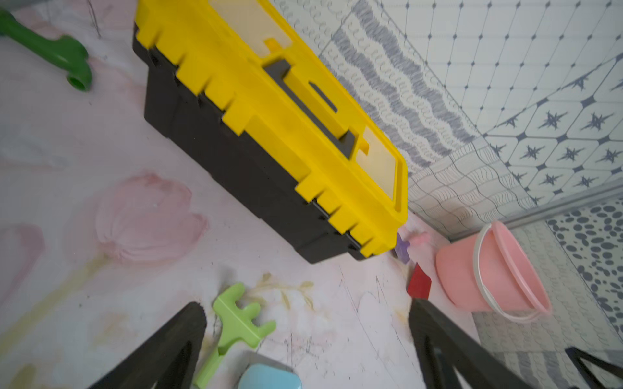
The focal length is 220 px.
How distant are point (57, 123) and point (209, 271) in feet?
0.741

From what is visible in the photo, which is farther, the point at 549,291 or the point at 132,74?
the point at 549,291

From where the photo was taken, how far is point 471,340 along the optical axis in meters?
0.070

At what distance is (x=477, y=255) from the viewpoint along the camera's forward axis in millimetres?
530

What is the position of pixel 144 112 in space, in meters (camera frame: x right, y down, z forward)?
(-0.220, -0.097, 0.294)

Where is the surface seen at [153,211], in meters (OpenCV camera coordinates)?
(-0.183, 0.025, 0.260)

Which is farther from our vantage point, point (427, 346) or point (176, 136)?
point (176, 136)

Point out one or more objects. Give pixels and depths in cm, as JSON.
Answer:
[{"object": "light-blue trowel", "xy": [269, 377], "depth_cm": 24.6}, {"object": "green rake", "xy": [241, 320], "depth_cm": 25.7}]

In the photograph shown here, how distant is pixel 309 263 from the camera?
36.5cm

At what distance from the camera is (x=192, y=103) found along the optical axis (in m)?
0.237

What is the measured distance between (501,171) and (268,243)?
65.3cm

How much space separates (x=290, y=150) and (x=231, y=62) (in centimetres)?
9.3

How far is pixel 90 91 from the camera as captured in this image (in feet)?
0.899

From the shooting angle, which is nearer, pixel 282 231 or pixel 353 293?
pixel 282 231

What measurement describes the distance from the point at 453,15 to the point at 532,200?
0.600 metres

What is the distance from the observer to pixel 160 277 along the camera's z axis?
0.237m

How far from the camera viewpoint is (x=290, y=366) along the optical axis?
27.7 cm

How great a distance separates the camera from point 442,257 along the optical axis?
2.054 feet
